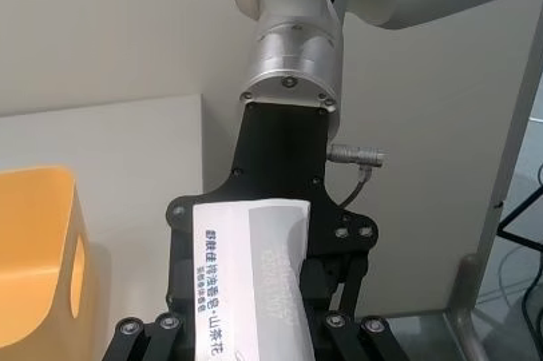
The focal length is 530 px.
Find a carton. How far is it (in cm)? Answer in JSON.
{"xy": [253, 289], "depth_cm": 14.6}
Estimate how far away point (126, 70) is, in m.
0.848
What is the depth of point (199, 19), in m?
0.808
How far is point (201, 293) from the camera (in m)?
0.150
